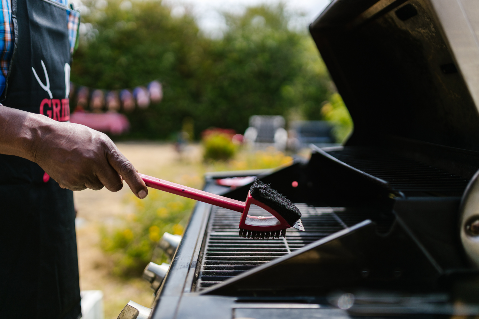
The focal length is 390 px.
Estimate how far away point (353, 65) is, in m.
0.90
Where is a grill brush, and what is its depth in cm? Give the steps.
Position in the image: (254, 197)
Endpoints: (140, 177), (301, 223)
Span in pixels = √((301 − 140)² + (223 − 177)²) = 167 px
True span ≈ 31.5 cm
Distance from the camera = focal length × true span / span in pixels = 390 × 31.5 / 167 = 73.6 cm
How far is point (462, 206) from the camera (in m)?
0.65
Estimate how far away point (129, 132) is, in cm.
422.0
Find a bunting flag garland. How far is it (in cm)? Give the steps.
Position in the image: (110, 106)
Endpoints: (72, 113), (162, 96)
Span in pixels = √((162 − 72)² + (113 − 96)²) = 92 px
True span ≈ 93.0 cm
Distance from the camera = focal length × true span / span in pixels = 390 × 93.0 / 92 = 394.2 cm
